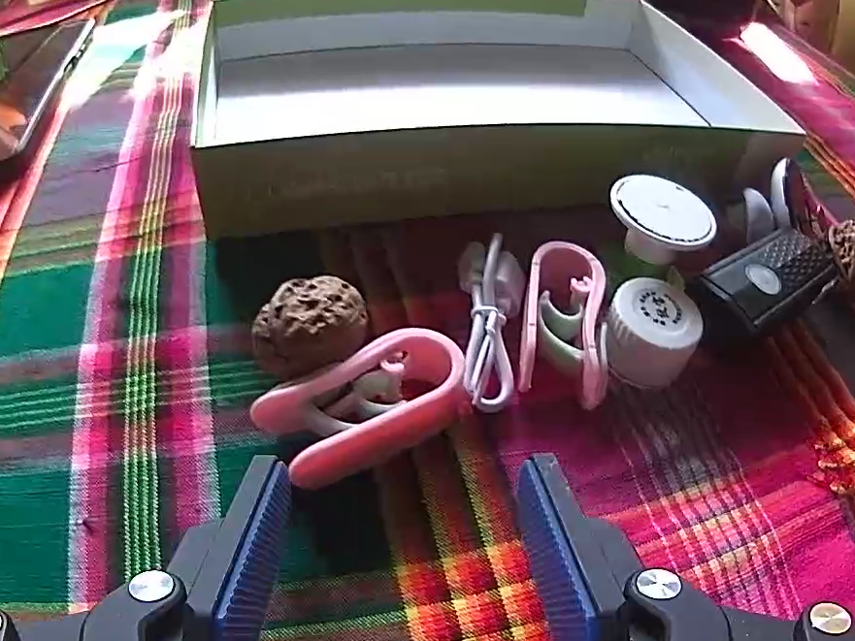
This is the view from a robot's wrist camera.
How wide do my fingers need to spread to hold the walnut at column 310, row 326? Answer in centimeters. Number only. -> 2.8
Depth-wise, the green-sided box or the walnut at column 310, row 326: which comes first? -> walnut
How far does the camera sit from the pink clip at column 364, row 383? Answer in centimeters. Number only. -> 14.1
